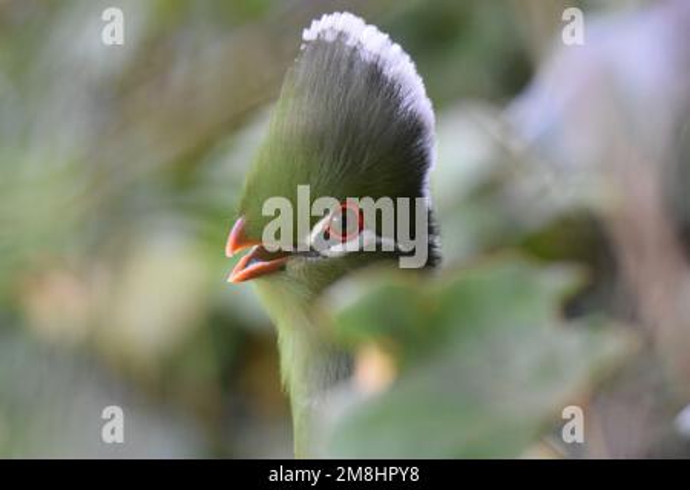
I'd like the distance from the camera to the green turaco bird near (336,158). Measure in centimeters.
It's 56.0cm away.
